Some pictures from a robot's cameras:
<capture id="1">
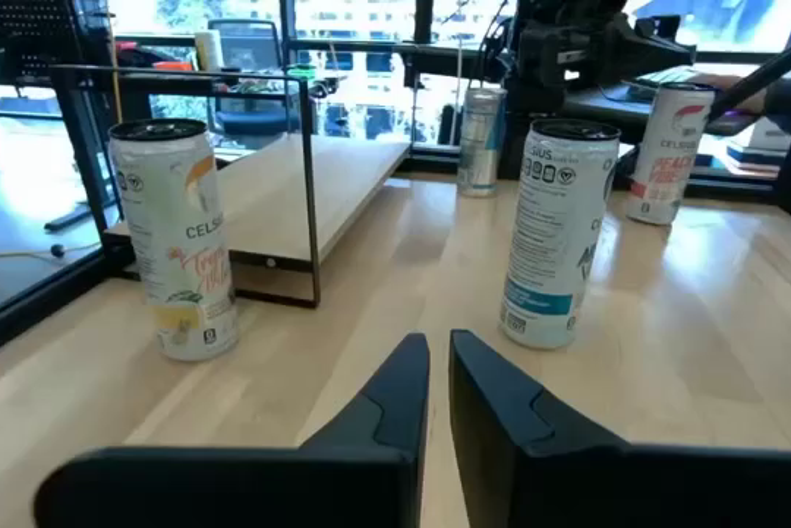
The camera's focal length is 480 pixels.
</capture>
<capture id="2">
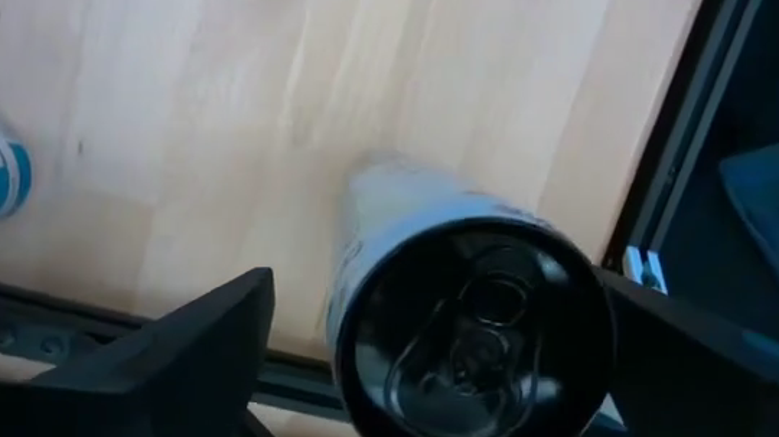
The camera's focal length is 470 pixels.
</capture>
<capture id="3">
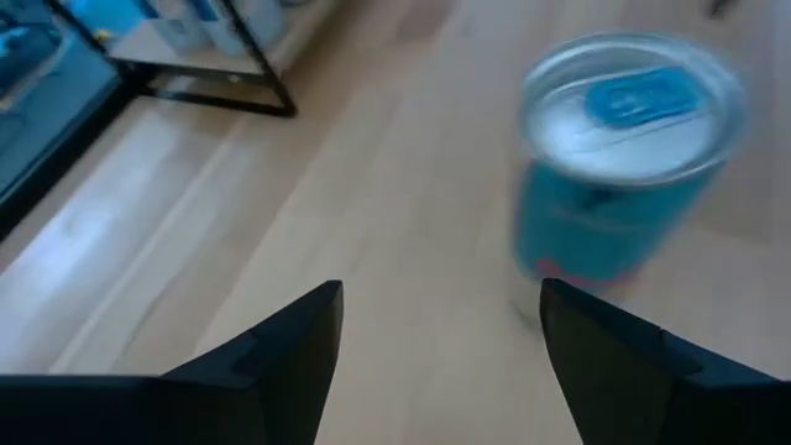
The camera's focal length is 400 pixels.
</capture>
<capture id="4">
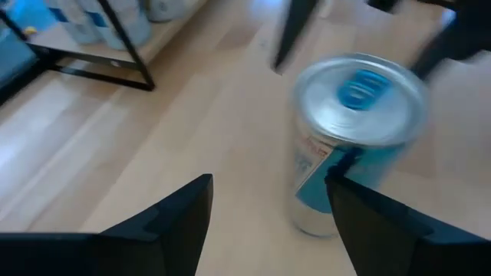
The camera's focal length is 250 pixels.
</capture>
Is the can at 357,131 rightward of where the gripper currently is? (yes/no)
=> Yes.
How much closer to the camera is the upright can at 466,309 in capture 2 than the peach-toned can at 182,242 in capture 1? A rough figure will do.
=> 0.19 m.
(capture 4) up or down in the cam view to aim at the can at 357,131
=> Up.
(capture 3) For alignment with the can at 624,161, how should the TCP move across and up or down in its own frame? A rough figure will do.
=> 0.05 m to the right, then 0.04 m up.
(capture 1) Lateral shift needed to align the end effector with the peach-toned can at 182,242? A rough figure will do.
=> 0.13 m to the left.
